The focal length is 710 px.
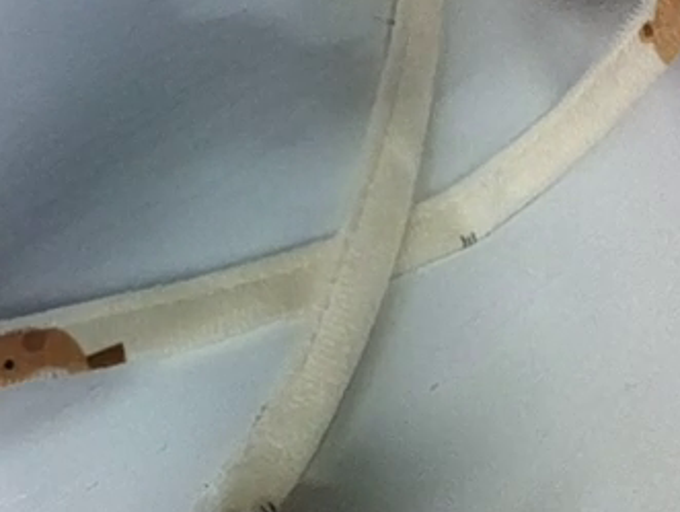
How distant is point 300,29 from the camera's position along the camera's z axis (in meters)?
0.156

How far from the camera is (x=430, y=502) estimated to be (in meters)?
0.111

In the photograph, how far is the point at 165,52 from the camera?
5.76 inches

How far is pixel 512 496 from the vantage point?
11.3 centimetres

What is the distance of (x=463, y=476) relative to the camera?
11.4cm

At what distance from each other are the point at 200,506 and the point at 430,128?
0.089 metres

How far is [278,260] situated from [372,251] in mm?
17

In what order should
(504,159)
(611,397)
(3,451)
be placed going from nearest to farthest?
(3,451) → (611,397) → (504,159)

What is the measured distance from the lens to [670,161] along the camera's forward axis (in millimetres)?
156

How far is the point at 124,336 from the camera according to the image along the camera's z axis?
113 mm

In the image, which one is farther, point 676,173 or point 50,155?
point 676,173

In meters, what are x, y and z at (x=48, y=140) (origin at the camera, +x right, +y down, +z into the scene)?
(-0.058, -0.022, 0.130)

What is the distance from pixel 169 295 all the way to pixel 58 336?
20 millimetres

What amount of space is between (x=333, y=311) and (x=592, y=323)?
51mm

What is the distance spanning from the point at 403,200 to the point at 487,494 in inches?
2.24

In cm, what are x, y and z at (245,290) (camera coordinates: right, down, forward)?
(-1.6, 0.6, 12.1)

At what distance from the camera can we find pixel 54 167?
0.419ft

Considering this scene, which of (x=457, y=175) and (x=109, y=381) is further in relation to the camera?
(x=457, y=175)

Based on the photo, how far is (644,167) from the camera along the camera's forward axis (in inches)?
6.03

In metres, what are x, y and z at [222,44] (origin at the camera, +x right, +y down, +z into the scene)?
(-0.025, -0.047, 0.150)

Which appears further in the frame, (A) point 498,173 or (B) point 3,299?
(A) point 498,173

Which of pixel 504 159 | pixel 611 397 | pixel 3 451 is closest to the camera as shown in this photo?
pixel 3 451

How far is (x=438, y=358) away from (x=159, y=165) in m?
0.064
